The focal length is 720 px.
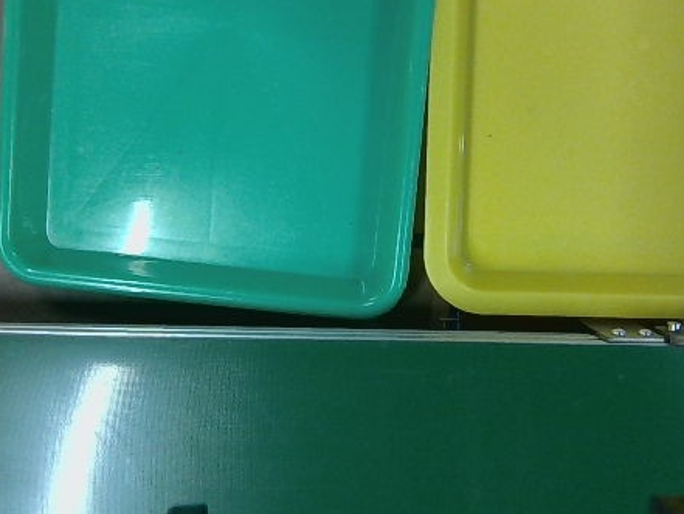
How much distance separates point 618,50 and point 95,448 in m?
0.389

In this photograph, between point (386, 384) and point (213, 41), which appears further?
point (213, 41)

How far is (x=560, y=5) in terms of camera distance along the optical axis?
1.431ft

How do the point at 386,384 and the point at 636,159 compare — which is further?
the point at 636,159

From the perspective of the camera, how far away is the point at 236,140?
45.4 cm

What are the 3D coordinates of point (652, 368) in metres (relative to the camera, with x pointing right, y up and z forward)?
(0.170, -0.061, 0.390)

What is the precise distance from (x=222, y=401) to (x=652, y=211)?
0.287 metres

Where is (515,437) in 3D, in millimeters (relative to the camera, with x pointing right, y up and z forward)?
(97, -100, 399)

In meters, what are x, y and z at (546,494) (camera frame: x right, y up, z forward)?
(0.115, -0.133, 0.401)

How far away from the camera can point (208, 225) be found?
18.16 inches

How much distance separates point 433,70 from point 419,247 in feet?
0.365

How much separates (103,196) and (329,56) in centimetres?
16.7

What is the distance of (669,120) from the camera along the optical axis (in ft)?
1.445

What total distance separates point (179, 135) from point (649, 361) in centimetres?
30.8

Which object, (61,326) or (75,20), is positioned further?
(75,20)

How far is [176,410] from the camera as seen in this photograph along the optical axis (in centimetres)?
40.8

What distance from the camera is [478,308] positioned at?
0.432m

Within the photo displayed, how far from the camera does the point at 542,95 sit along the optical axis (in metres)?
0.443

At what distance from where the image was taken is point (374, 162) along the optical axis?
45.0cm

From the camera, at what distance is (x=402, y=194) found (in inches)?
16.75

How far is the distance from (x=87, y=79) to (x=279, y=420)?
240 millimetres
